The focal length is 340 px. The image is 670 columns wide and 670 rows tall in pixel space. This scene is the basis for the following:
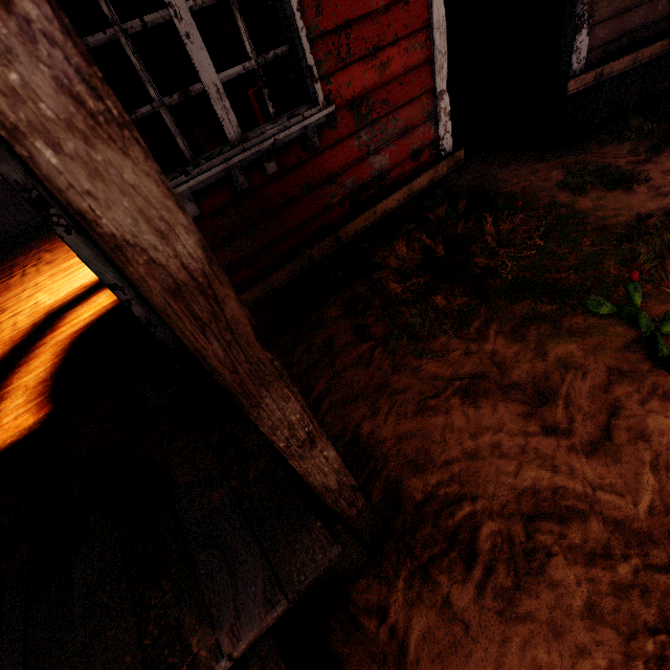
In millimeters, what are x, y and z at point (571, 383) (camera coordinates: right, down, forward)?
(1485, 306, 2107)

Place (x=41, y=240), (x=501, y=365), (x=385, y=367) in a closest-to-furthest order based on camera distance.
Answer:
(x=501, y=365) < (x=385, y=367) < (x=41, y=240)

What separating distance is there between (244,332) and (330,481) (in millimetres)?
760

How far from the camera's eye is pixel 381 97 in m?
2.73

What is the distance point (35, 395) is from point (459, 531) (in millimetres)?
3083

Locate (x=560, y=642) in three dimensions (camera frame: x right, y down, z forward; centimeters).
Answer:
(99, 134, 147)

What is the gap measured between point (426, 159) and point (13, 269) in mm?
6117

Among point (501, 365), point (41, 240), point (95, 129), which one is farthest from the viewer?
point (41, 240)

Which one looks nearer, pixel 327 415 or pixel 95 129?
pixel 95 129

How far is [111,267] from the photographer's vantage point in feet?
6.70

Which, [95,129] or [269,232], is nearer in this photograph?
[95,129]

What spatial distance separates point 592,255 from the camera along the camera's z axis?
279 centimetres

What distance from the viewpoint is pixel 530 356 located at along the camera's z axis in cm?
232

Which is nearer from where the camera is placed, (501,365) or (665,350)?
(665,350)

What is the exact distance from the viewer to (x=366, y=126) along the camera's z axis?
275 cm

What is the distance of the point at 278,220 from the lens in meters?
2.67

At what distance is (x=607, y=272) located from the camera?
2.65 metres

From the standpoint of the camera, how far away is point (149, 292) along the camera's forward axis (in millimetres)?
588

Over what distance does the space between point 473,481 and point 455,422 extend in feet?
1.17

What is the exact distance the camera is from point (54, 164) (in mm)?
448

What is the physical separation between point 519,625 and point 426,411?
3.66 ft

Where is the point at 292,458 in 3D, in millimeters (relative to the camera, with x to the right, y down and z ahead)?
(-132, 382, 1039)

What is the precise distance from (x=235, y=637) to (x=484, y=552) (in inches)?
48.3
